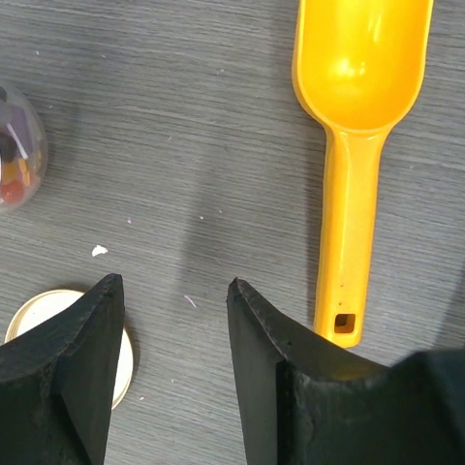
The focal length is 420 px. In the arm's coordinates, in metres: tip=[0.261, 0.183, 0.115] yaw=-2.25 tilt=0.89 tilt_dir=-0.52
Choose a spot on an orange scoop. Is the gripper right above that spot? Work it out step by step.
Orange scoop: at (360, 50)
Spot straight below the gripper: (209, 267)
Offset right in the picture ≈ 0.076 m
Offset up in the picture ≈ 0.105 m
Picture right, in the arm's axes = (cos(yaw), sin(yaw)) = (cos(-2.25), sin(-2.25)) = (-0.628, -0.778)
Picture up, in the arm's axes = (-sin(yaw), cos(yaw)) = (0.778, -0.628)
Move = offset right × picture right + offset up × picture up = 0.076 × (-0.628, -0.778) + 0.105 × (0.778, -0.628) = (0.034, -0.125) m
Goal = tip + move = (0.261, 0.183) + (0.034, -0.125) = (0.295, 0.058) m
Distance to move = √(0.034² + (-0.125)²) = 0.130 m
Lined up (within 0.02 m)? 0.130 ≥ 0.02, so no
